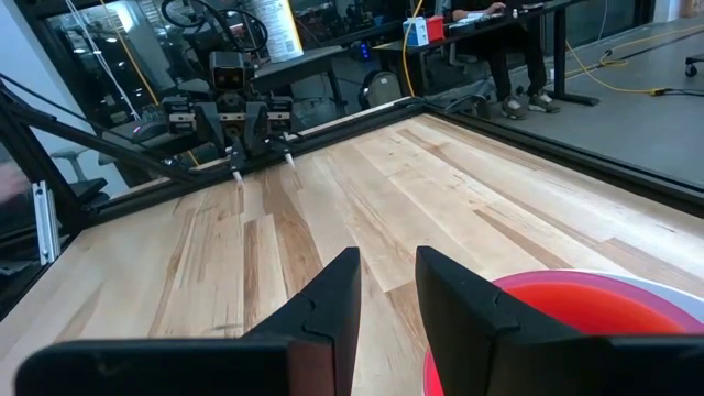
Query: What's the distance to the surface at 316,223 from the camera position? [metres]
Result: about 0.48 m
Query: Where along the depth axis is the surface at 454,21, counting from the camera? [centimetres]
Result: about 306 cm
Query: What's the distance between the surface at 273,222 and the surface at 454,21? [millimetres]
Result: about 3145 mm
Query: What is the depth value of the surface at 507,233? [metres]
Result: about 0.36 m
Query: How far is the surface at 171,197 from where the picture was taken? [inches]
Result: about 28 in
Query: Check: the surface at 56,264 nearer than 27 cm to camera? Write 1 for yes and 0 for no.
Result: 0
